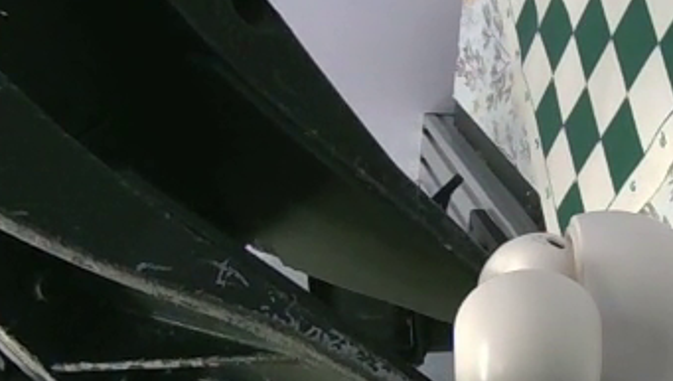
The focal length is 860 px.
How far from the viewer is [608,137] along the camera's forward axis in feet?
1.44

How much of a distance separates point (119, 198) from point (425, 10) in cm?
70.9

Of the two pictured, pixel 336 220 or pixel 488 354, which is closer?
pixel 488 354

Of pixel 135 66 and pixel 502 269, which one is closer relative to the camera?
pixel 502 269

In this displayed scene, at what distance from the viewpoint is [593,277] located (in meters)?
0.13

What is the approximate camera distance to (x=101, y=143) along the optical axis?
0.18m

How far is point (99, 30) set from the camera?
0.560ft

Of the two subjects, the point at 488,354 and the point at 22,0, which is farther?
the point at 22,0

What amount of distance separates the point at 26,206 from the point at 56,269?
33 millimetres

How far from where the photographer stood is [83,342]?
0.17 m

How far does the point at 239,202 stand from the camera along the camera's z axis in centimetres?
18.7

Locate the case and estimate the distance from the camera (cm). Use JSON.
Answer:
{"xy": [531, 364], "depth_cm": 12.3}

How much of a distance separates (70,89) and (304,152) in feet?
0.14

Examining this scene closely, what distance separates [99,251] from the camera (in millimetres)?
143

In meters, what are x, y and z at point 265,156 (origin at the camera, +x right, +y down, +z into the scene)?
(-0.012, -0.006, 0.171)

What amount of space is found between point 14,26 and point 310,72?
0.159 feet

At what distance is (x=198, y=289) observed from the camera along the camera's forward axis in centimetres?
14.6

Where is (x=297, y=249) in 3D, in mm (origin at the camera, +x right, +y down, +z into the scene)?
(-8, 13, 188)
